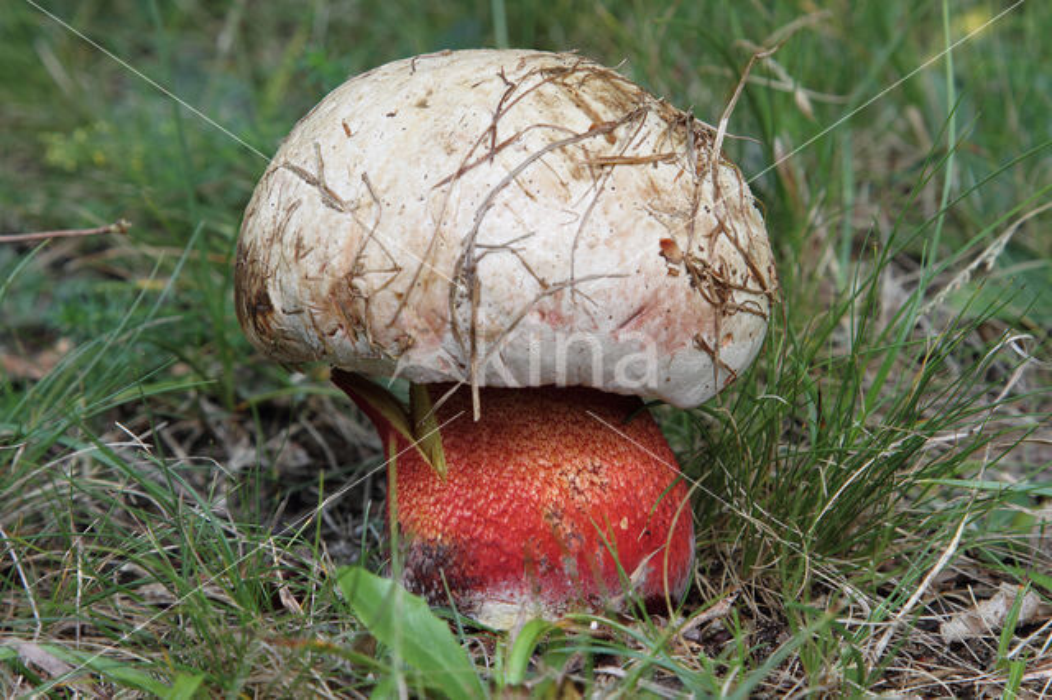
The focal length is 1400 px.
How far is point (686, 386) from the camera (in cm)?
36.1
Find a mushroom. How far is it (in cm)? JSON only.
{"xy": [512, 313], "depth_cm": 33.7}
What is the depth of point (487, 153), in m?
0.346
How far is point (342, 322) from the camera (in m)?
0.348
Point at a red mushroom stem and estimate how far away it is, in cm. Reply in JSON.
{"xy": [539, 505], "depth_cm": 37.0}
